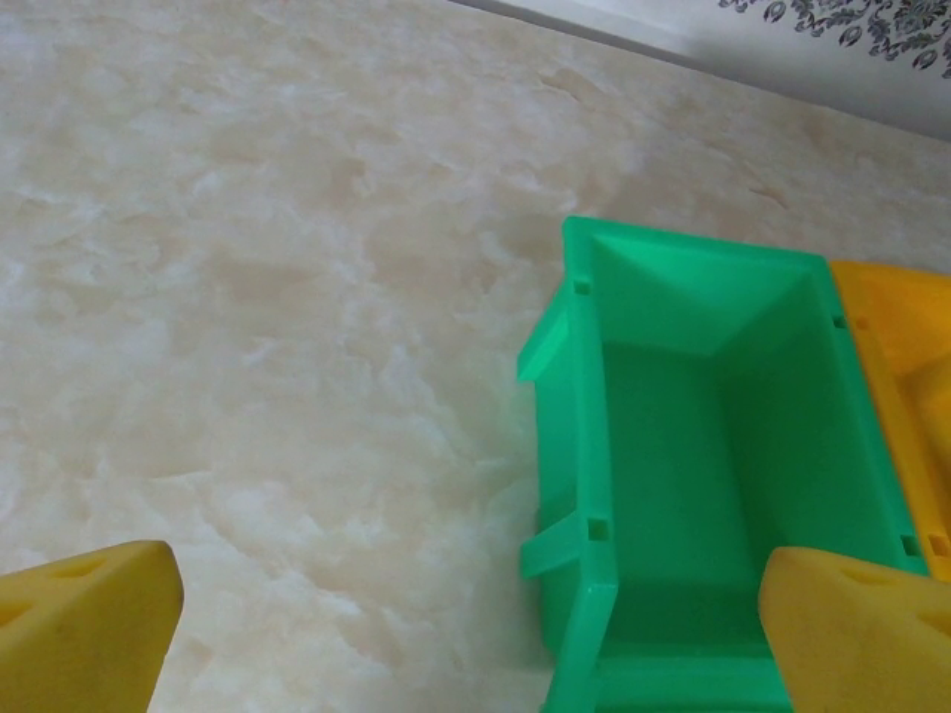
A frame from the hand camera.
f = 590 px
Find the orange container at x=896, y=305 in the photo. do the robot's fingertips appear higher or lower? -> Lower
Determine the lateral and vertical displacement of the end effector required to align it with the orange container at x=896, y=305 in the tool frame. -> Right: 198 mm and down: 23 mm
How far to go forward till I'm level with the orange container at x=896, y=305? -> 186 mm
